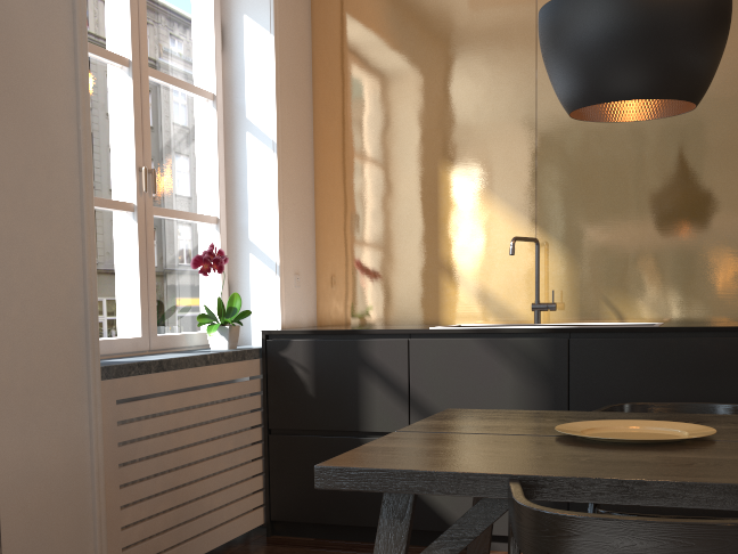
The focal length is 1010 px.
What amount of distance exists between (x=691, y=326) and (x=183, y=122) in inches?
2009

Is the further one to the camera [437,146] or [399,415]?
[437,146]

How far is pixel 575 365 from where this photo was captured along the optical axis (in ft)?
12.6

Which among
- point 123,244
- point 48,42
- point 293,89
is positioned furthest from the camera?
point 123,244

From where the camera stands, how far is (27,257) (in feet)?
9.24

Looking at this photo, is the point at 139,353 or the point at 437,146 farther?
the point at 437,146

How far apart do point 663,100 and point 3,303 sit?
1.76m

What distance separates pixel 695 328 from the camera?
3.70 meters

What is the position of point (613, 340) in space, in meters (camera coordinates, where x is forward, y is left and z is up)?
(3.79, -0.91, -0.24)

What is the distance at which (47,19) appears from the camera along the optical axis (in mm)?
2964

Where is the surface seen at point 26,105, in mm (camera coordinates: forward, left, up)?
(2851, 957, 476)

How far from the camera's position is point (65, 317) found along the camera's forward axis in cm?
297

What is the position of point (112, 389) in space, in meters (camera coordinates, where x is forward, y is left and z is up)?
(3.17, 0.82, -0.36)

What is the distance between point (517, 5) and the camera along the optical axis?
4647mm

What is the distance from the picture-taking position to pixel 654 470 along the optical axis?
1.86m

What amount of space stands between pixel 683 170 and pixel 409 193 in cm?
121

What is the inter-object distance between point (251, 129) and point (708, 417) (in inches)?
100

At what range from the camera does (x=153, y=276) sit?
12.8ft

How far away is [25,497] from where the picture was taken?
2744mm

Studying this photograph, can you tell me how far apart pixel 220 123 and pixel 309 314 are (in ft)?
3.19

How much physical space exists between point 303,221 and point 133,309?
9.75 meters

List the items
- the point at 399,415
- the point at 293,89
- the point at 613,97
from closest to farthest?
1. the point at 613,97
2. the point at 399,415
3. the point at 293,89

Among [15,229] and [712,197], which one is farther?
[712,197]
